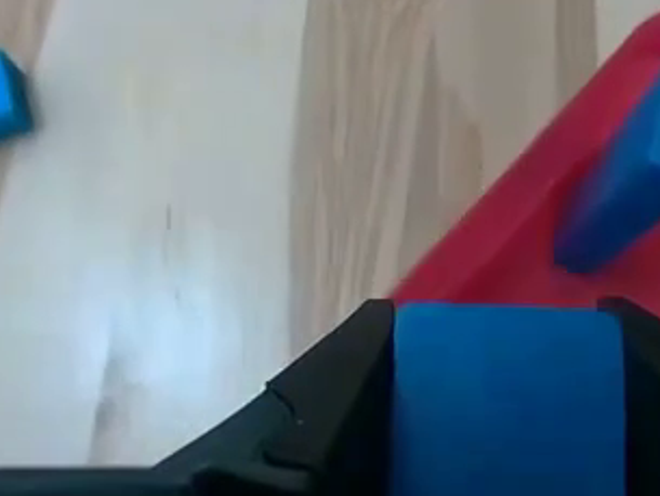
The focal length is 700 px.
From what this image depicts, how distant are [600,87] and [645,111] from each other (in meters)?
0.048

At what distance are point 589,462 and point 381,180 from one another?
0.162 meters

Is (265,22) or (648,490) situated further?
(265,22)

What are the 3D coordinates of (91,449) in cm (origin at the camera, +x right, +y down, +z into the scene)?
(-6.8, 5.8, 21.8)

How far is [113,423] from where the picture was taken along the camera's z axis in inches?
8.64

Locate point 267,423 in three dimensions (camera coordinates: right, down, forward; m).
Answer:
(-0.006, 0.016, 0.069)

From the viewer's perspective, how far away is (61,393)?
0.728ft

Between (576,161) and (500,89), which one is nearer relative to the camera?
(576,161)

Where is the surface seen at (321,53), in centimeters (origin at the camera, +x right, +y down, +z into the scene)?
(-0.2, -6.9, 24.6)

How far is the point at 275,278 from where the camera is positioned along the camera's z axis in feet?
0.749

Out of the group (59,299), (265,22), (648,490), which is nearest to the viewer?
(648,490)

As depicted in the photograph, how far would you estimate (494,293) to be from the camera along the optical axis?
0.222 meters

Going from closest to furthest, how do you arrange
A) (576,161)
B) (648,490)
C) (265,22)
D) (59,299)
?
1. (648,490)
2. (576,161)
3. (59,299)
4. (265,22)

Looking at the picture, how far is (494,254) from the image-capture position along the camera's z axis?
0.220 m

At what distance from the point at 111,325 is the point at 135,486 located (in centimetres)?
19.7

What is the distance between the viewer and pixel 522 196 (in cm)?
21.0

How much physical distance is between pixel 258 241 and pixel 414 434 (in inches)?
5.99

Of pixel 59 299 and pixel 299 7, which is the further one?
pixel 299 7

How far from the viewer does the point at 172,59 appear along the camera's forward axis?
24.7 cm

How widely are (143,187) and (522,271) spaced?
0.414 feet

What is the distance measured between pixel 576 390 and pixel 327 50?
0.189m

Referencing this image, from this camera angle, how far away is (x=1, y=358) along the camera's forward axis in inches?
8.85

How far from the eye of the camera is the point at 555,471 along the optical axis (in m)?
0.081
